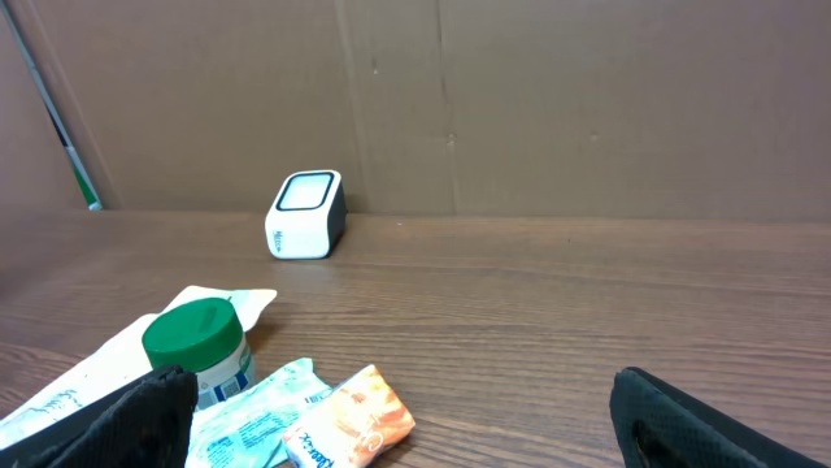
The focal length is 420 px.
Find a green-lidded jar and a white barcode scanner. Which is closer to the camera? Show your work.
Green-lidded jar: pixel (195, 337), depth: about 29.9 cm
White barcode scanner: pixel (307, 213), depth: about 56.1 cm
Depths: 29.9 < 56.1
Answer: green-lidded jar
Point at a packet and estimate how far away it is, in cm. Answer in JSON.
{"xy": [359, 423], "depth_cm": 27.4}
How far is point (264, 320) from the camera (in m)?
0.457
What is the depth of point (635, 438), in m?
0.087
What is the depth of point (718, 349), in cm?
34.1
